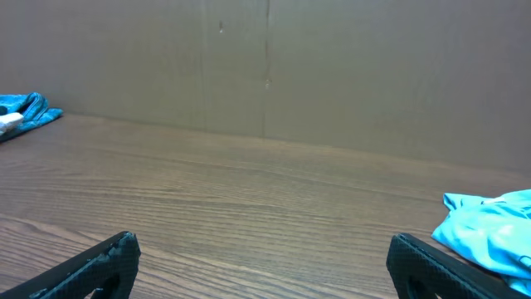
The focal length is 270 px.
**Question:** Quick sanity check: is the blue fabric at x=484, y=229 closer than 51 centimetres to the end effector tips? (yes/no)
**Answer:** yes

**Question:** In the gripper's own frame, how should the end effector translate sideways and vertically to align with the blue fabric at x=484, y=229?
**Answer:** right 27.7 centimetres, down 16.1 centimetres

